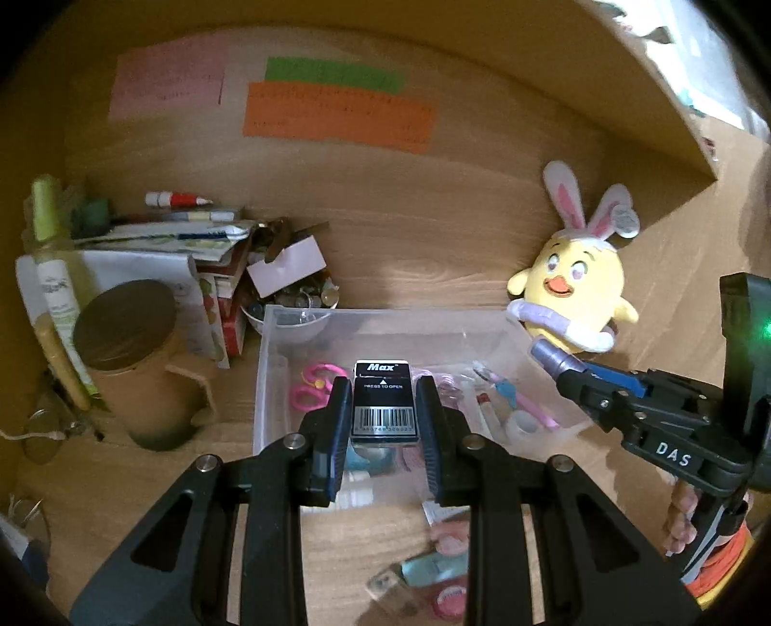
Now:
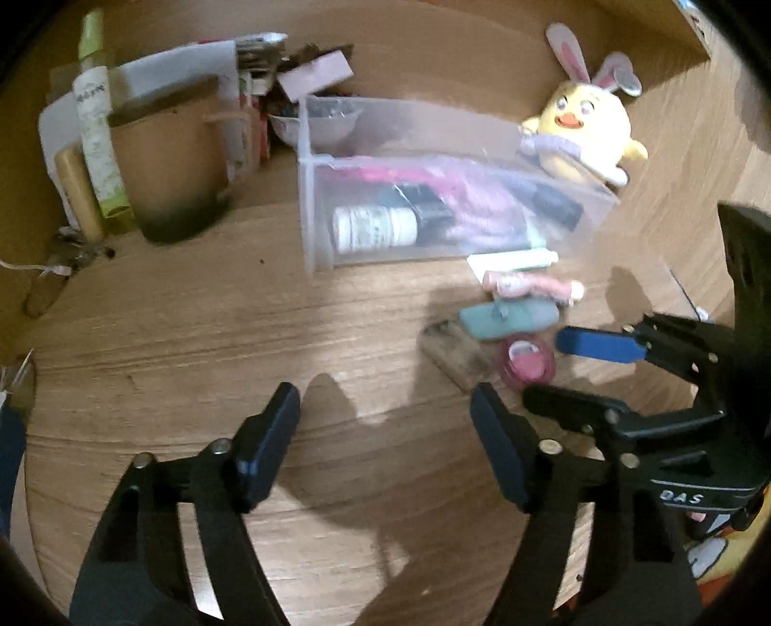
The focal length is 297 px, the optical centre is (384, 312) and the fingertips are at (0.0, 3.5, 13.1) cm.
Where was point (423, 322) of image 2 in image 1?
[371, 569]
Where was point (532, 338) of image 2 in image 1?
[463, 582]
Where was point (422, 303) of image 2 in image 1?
[372, 553]
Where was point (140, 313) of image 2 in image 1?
[138, 517]
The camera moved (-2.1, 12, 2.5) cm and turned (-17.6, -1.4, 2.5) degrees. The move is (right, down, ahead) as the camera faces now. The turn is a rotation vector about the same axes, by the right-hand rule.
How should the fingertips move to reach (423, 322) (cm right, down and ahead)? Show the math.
Match in image 1: (371, 569)
Lens distortion: too large to triangulate
Estimated depth ≈ 16.9 cm
Right of the camera = (x - centre x) × depth / focal length = (423 - 384) × 16.9 / 297 = 2.2 cm
Down from the camera = (y - centre y) × depth / focal length = (322 - 312) × 16.9 / 297 = 0.6 cm
Offset = (right, down, depth) - fingertips = (2.2, 0.6, 16.9) - (0.0, 3.5, 13.1) = (2.2, -2.9, 3.8) cm
Would the fingertips close on that exact spot? no
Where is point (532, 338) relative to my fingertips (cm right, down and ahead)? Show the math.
Match in image 1: (463, 582)
Lens distortion: too large to triangulate
Estimated depth ≈ 15.7 cm
Right of the camera ≈ 8.6 cm
Down from the camera ≈ 1.5 cm
Offset = (right, down, depth) - fingertips = (8.6, 1.5, 15.7) - (0.0, 3.5, 13.1) = (8.6, -2.0, 2.6) cm
Would the fingertips close on that exact spot? no
